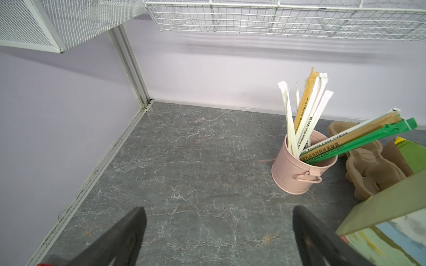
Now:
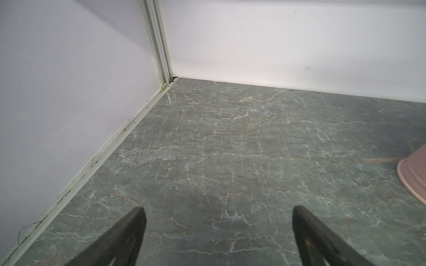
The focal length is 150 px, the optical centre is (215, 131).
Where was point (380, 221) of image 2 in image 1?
[250, 193]
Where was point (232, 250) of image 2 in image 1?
[174, 212]
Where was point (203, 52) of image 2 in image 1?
[170, 83]
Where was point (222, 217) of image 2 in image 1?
[171, 197]
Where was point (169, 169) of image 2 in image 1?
[144, 173]
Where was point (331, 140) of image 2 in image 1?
[244, 149]
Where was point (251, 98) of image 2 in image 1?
[203, 118]
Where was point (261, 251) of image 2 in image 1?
[188, 212]
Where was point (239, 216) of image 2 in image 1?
[180, 196]
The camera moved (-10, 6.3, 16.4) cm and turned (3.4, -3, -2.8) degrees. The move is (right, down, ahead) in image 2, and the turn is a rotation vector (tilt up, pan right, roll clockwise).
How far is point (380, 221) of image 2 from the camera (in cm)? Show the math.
Same point in image 1: (250, 193)
Lens distortion: small, but non-square pixels can throw off triangulation
Depth ≈ 17.5 cm
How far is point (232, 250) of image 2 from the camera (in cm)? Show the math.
Same point in image 1: (174, 212)
Lens distortion: small, but non-square pixels can throw off triangulation
Depth ≈ 16.0 cm
